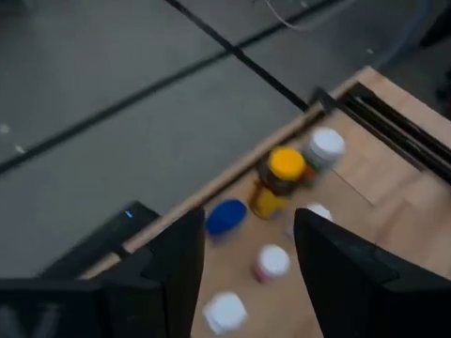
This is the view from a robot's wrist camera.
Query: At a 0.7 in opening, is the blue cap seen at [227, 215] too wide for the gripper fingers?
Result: Yes
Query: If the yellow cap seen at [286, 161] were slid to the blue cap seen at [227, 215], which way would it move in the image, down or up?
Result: Down
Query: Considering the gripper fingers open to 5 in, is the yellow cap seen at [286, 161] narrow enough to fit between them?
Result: Yes
